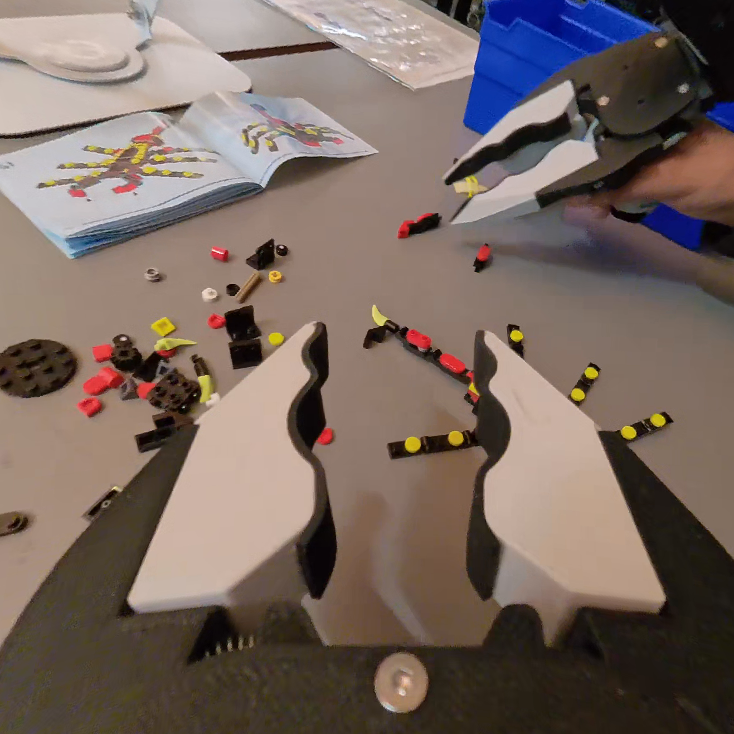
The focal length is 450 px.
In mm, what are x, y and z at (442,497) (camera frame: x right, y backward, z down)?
(38, -217, 65)

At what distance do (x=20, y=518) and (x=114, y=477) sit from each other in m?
0.03

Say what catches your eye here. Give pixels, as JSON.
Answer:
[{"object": "blue bin", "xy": [558, 38]}, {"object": "clear plastic bag", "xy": [367, 27]}]

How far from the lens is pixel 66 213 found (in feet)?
0.94

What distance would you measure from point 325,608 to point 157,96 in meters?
0.41

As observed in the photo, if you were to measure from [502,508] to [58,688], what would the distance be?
0.06 m

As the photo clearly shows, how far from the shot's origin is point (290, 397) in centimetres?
10.4

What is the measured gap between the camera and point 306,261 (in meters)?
0.30

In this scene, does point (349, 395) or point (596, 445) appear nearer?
point (596, 445)

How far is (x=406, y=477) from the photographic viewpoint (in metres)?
0.22

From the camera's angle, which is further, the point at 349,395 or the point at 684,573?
the point at 349,395

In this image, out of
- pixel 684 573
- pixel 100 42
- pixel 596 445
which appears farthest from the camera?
pixel 100 42

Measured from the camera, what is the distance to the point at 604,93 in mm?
263

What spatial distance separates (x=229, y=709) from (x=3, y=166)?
36.9 cm

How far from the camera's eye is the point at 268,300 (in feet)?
0.91

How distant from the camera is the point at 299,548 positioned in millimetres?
70

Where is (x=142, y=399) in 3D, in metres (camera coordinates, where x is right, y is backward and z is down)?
(-0.105, -0.226, 0.017)

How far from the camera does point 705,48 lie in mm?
215
